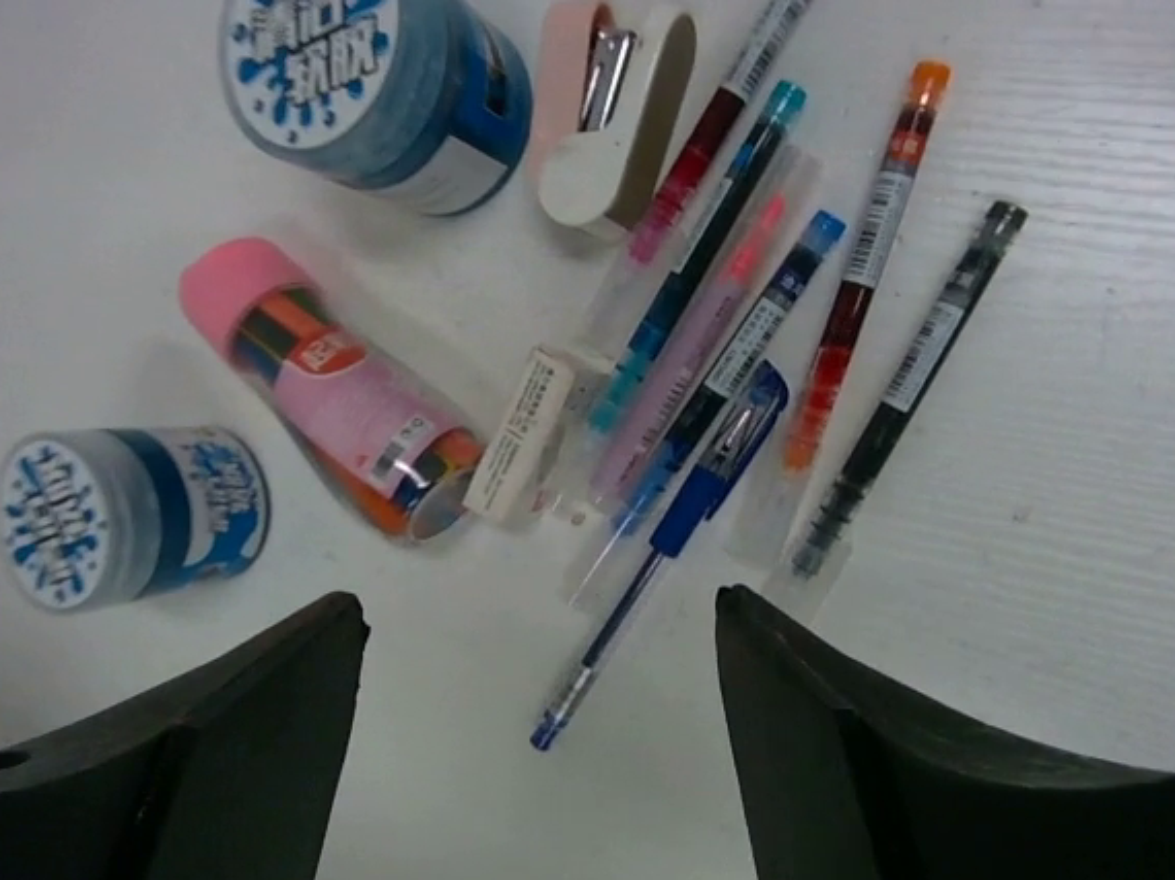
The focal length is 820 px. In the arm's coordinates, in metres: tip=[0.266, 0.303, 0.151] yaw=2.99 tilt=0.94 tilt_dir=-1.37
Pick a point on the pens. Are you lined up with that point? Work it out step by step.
Pens: pixel (747, 347)
Where the gripper would land if it went straight down: (712, 554)
Gap right in the picture ~ 0.014 m
Gap up in the picture ~ 0.061 m
Picture right, in the arm's axes = (cos(yaw), sin(yaw)) = (cos(2.99), sin(2.99)) = (-0.989, 0.151)
Picture up, in the arm's axes = (-sin(yaw), cos(yaw)) = (-0.151, -0.989)
Move = gap right * picture right + gap up * picture up = 0.014 * (-0.989, 0.151) + 0.061 * (-0.151, -0.989) = (-0.023, -0.058) m
Target = tip + move = (0.266, 0.303) + (-0.023, -0.058) = (0.243, 0.245) m
Distance to move = sqrt((-0.023)**2 + (-0.058)**2) = 0.062 m
Lined up (within 0.02 m)? 0.062 >= 0.02, so no
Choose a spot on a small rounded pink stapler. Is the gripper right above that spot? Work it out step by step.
Small rounded pink stapler: pixel (615, 106)
Where the gripper would land if it went straight down: (712, 554)
Gap right in the picture ~ -0.015 m
Gap up in the picture ~ 0.127 m
Picture right, in the arm's axes = (cos(yaw), sin(yaw)) = (cos(2.99), sin(2.99)) = (-0.989, 0.151)
Picture up, in the arm's axes = (-sin(yaw), cos(yaw)) = (-0.151, -0.989)
Move = gap right * picture right + gap up * picture up = -0.015 * (-0.989, 0.151) + 0.127 * (-0.151, -0.989) = (-0.004, -0.128) m
Target = tip + move = (0.266, 0.303) + (-0.004, -0.128) = (0.262, 0.175) m
Distance to move = sqrt((-0.004)**2 + (-0.128)**2) = 0.128 m
Lined up (within 0.02 m)? 0.128 >= 0.02, so no
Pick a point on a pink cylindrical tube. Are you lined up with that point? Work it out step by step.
Pink cylindrical tube: pixel (326, 394)
Where the gripper would land if it went straight down: (712, 554)
Gap right in the picture ~ -0.108 m
Gap up in the picture ~ 0.051 m
Picture right, in the arm's axes = (cos(yaw), sin(yaw)) = (cos(2.99), sin(2.99)) = (-0.989, 0.151)
Picture up, in the arm's axes = (-sin(yaw), cos(yaw)) = (-0.151, -0.989)
Move = gap right * picture right + gap up * picture up = -0.108 * (-0.989, 0.151) + 0.051 * (-0.151, -0.989) = (0.099, -0.067) m
Target = tip + move = (0.266, 0.303) + (0.099, -0.067) = (0.365, 0.236) m
Distance to move = sqrt(0.099**2 + (-0.067)**2) = 0.120 m
Lined up (within 0.02 m)? 0.120 >= 0.02, so no
